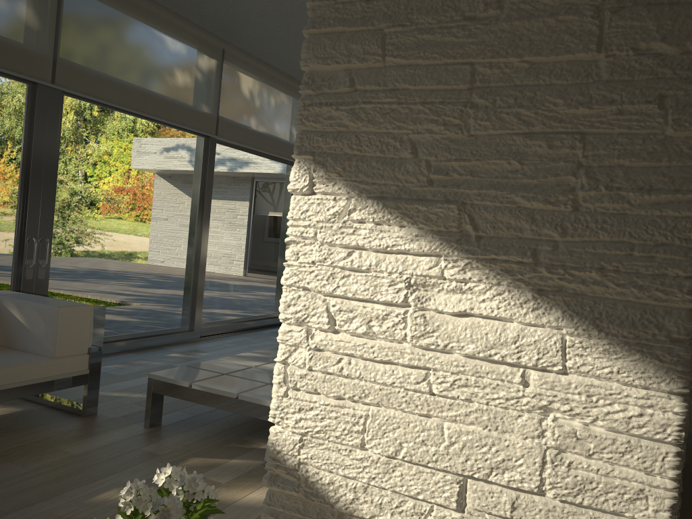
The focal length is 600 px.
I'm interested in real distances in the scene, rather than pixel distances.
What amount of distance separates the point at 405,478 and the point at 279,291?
6.72 meters

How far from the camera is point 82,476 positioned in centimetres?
265

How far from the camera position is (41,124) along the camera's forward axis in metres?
4.35

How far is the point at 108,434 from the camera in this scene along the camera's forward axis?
320 centimetres

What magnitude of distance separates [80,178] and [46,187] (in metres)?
0.34

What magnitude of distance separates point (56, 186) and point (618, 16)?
448cm

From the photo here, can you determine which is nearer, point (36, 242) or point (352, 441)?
point (352, 441)

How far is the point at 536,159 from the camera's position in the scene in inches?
37.5

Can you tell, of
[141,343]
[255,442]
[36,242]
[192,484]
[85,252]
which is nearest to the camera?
[192,484]

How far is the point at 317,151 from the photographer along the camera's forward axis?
3.70 ft

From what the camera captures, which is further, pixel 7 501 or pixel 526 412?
pixel 7 501

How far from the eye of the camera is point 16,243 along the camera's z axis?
4292 mm

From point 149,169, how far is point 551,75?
4928mm

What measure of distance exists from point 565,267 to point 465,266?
0.16 m

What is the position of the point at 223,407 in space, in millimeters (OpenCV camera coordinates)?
(-638, 809, 3119)

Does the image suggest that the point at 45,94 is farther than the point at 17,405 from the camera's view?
Yes

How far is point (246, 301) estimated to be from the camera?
7.06 meters

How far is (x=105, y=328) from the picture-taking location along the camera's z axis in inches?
200

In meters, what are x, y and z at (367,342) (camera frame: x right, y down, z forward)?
(0.04, 0.16, 1.07)

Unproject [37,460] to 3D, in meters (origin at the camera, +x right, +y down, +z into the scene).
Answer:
(-1.43, 0.97, 2.77)

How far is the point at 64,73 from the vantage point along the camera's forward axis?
14.6ft

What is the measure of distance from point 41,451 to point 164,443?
22.6 inches

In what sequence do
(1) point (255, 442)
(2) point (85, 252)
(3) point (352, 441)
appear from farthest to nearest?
(2) point (85, 252) > (1) point (255, 442) > (3) point (352, 441)
